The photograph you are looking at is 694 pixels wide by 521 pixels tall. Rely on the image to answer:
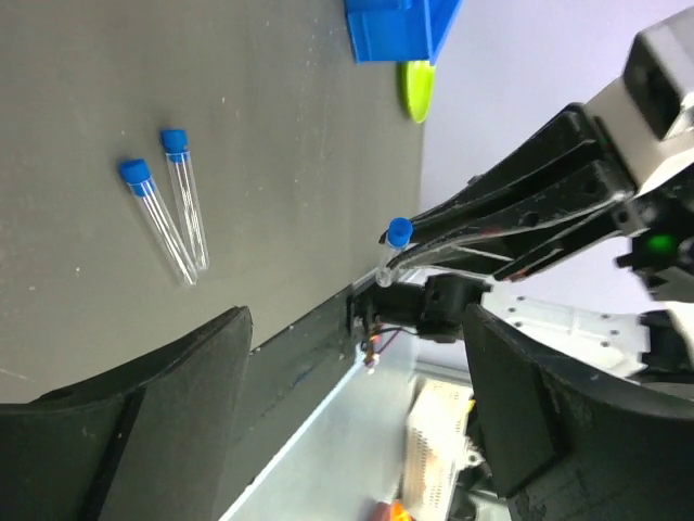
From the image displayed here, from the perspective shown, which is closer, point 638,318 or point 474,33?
point 638,318

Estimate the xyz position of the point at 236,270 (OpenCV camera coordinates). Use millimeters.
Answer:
(-86, 7, 314)

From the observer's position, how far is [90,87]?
0.193m

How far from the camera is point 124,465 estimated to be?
0.069 meters

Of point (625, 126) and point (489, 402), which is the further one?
point (625, 126)

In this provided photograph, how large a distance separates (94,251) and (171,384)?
0.502 ft

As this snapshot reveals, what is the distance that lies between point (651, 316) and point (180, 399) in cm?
57.4

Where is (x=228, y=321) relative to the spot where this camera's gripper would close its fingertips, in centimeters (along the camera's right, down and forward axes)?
(-3.8, -0.1, -2.5)

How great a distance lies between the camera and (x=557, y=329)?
1.644 feet

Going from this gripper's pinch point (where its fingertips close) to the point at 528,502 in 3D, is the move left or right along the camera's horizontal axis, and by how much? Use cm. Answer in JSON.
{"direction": "right", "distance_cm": 3.7}

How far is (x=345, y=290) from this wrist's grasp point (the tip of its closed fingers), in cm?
36.6

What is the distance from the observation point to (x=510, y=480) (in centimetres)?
10.1

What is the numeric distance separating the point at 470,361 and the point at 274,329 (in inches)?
10.34

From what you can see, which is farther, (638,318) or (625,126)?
(638,318)

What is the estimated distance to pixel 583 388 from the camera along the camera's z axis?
75mm

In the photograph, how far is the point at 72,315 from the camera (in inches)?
7.90

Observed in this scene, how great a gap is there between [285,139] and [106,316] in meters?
0.198

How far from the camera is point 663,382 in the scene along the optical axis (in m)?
0.464

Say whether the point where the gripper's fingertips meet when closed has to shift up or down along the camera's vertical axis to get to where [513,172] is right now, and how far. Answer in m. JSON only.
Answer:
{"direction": "up", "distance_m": 0.068}

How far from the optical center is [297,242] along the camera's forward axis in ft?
1.283

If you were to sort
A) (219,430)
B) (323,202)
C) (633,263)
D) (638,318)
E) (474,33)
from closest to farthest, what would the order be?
(219,430) < (633,263) < (323,202) < (638,318) < (474,33)

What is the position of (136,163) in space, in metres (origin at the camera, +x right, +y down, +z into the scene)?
(-0.109, -0.049, 0.212)

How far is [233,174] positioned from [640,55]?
0.785 ft

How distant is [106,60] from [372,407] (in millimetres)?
600

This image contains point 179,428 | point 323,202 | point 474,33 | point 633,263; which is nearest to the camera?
point 179,428

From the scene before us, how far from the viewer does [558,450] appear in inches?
3.02

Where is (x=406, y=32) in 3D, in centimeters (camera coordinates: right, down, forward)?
(5.2, -22.3, 40.9)
